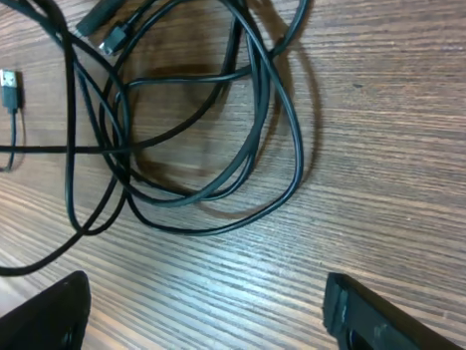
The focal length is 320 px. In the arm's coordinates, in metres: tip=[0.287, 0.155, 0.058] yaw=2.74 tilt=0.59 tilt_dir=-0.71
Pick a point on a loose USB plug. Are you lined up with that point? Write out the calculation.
Loose USB plug: at (10, 88)
Spot straight below the gripper: (292, 212)
Gap right in the image ≈ -0.238 m
Gap up in the image ≈ 0.056 m
Image right, in the arm's axes = (cos(yaw), sin(yaw)) = (cos(2.74), sin(2.74)) = (-0.920, 0.391)
Image up, in the arm's axes = (-sin(yaw), cos(yaw)) = (-0.391, -0.920)
Move = gap right × image right + gap up × image up = -0.238 × (-0.920, 0.391) + 0.056 × (-0.391, -0.920) = (0.197, -0.145) m
Target = tip + move = (0.287, 0.155) + (0.197, -0.145) = (0.484, 0.010) m
Distance to move = √(0.197² + (-0.145)²) = 0.245 m
Lined up (within 0.02 m)? 0.245 ≥ 0.02, so no
